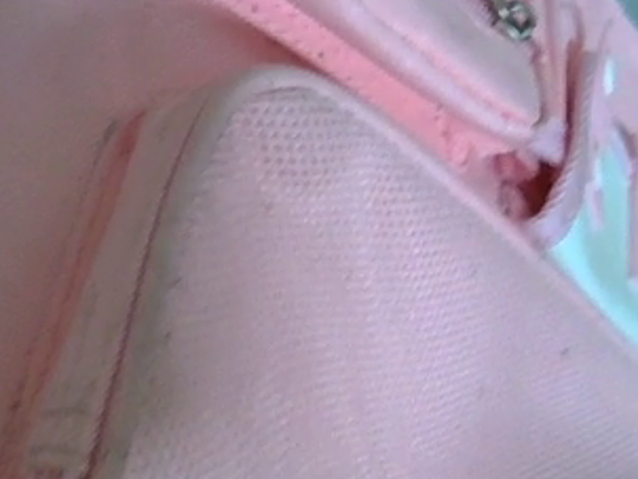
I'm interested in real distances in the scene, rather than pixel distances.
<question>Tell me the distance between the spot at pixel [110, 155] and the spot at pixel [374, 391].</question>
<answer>0.063 m.</answer>
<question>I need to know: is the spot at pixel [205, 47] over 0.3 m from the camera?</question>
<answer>No.</answer>
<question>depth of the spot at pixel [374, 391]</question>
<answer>0.152 m.</answer>
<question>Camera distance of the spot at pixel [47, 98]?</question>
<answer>0.125 m.</answer>
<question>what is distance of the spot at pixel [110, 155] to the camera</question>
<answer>0.130 m.</answer>
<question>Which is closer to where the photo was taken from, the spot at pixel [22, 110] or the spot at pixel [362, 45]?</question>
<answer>The spot at pixel [22, 110].</answer>
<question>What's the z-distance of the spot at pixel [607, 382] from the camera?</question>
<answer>0.223 m.</answer>
